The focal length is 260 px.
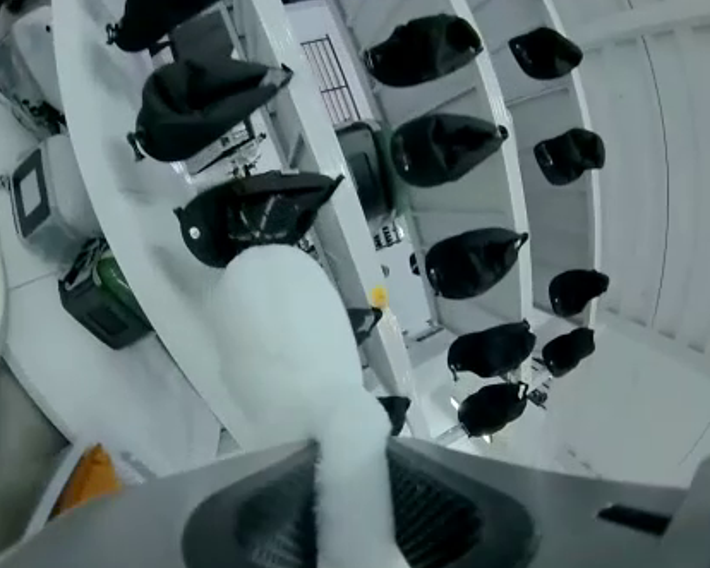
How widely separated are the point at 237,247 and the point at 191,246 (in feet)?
0.265

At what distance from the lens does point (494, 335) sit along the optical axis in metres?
0.602

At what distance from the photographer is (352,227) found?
476 mm

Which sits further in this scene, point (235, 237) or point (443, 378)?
point (443, 378)

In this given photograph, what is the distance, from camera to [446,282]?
0.539m

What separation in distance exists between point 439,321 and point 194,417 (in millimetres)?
1274

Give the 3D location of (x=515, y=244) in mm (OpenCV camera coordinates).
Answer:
(382, -101, 568)

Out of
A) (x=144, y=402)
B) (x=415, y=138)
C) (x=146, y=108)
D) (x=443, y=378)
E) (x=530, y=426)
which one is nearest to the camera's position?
(x=146, y=108)

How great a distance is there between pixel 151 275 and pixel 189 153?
22.4 cm

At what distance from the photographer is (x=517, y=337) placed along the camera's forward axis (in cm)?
59.7

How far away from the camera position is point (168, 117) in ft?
0.945

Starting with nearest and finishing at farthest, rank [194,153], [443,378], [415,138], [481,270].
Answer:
[194,153], [415,138], [481,270], [443,378]

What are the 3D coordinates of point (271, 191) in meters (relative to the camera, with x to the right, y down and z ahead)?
(-0.125, -0.142, 0.377)

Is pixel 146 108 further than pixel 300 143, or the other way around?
pixel 300 143

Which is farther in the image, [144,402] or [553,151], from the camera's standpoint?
[144,402]

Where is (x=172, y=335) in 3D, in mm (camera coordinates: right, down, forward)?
(-352, 92, 429)

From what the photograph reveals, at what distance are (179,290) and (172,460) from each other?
2.210 ft

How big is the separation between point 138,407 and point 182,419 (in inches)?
9.59

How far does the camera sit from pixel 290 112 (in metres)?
0.410

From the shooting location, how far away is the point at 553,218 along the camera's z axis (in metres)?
0.882

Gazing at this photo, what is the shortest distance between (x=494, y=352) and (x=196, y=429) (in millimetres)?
1162

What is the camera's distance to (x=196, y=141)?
0.335m

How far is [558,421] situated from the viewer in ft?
7.614
